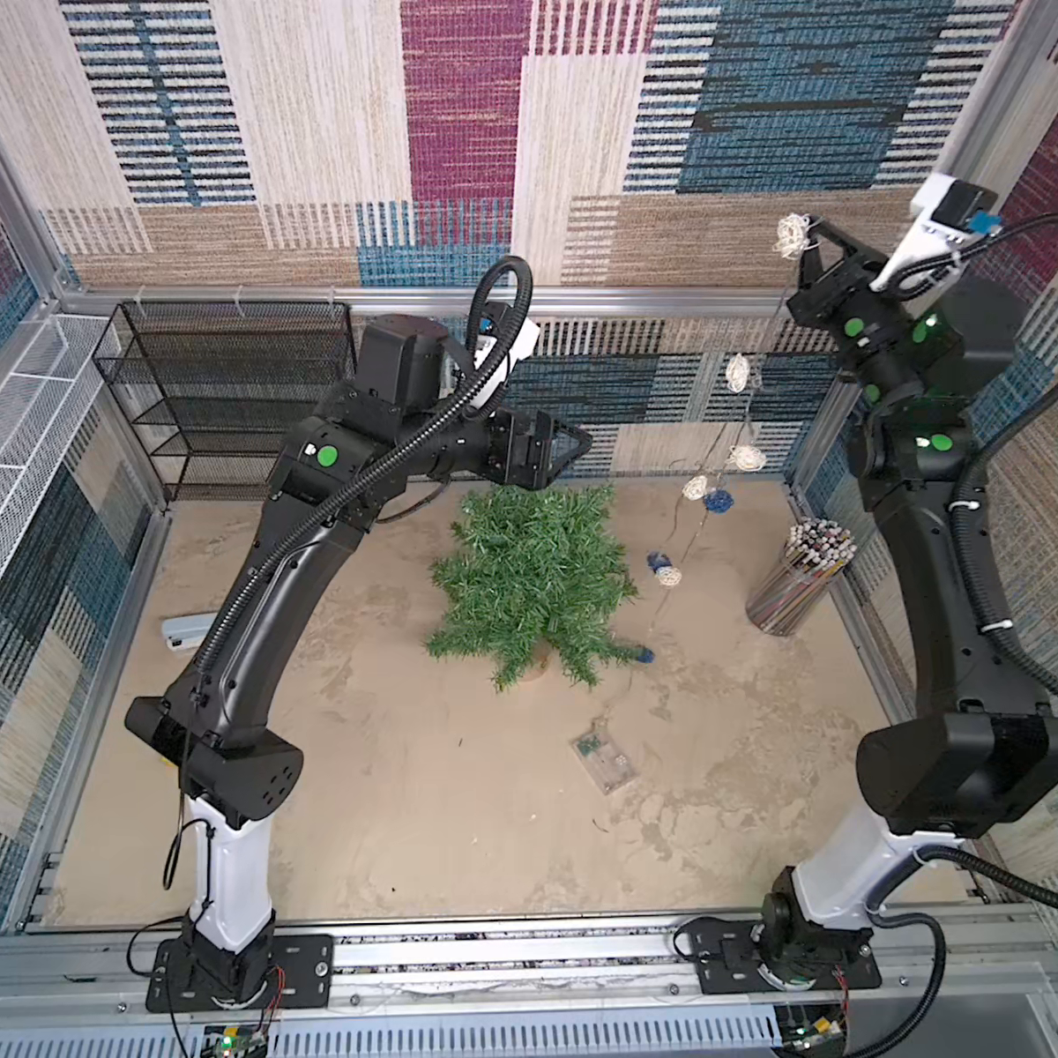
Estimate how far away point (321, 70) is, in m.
0.752
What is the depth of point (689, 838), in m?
0.841
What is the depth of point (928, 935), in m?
0.697
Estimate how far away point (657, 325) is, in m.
1.036
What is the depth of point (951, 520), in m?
0.503
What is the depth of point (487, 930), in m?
0.785
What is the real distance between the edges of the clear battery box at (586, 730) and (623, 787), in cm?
8.5
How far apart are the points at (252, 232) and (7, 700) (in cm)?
68.6
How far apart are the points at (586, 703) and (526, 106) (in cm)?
76.5
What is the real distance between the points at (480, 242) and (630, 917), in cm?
89.2
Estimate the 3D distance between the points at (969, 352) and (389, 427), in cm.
41.8
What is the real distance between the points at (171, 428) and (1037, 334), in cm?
120.9
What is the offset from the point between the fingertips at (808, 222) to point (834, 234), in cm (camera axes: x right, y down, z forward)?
0.9, 2.4, -2.7
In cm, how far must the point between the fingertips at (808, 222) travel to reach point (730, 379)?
15.4
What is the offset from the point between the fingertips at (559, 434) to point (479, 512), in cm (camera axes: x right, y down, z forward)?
-7.4, 7.0, 12.5
